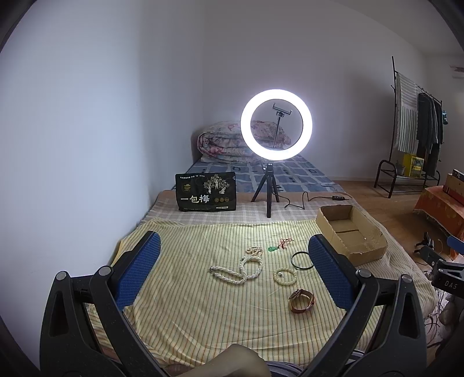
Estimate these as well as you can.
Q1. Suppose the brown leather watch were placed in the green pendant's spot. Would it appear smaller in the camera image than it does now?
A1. yes

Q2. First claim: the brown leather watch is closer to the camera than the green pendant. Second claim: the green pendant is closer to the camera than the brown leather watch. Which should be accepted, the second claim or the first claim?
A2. the first claim

